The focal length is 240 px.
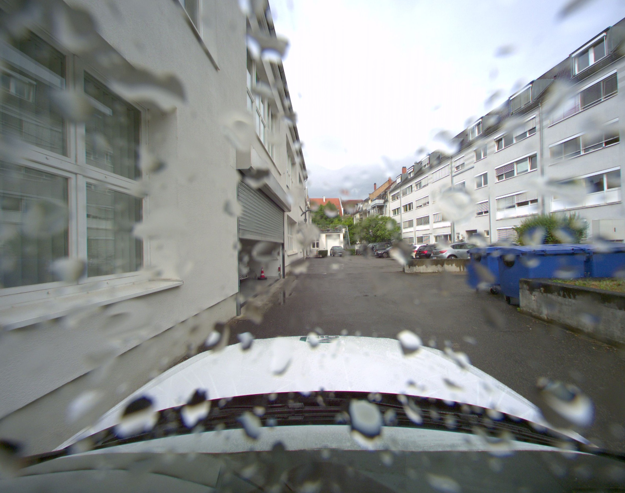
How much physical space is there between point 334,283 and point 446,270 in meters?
6.07

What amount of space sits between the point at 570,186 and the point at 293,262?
21.2 meters

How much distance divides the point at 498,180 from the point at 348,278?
23192mm

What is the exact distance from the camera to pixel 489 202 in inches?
990

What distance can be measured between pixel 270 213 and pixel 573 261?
26.8 ft

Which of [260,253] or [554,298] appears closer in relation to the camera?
[554,298]

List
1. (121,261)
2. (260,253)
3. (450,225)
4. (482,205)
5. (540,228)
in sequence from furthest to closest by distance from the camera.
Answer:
(450,225) → (482,205) → (540,228) → (260,253) → (121,261)

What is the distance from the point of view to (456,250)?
1583cm

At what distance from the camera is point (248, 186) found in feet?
20.3

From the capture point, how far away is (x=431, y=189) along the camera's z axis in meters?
36.0

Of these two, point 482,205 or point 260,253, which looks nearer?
point 260,253

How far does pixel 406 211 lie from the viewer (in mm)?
45176

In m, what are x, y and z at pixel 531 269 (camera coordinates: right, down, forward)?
(4.48, 0.45, 4.87)

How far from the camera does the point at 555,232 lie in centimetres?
1438

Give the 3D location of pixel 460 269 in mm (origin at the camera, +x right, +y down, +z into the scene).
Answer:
(7214, 1101, 11691)

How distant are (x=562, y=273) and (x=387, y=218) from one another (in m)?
44.3

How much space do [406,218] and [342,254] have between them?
59.4 ft

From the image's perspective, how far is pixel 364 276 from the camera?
11.1 metres

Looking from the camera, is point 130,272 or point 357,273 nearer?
point 130,272

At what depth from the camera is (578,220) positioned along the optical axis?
47.5 feet

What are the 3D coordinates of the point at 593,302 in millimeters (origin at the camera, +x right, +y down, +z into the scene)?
(4073, 798, 3445)

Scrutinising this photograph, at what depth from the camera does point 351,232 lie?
51.7m

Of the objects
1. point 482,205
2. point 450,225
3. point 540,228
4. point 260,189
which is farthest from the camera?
point 450,225
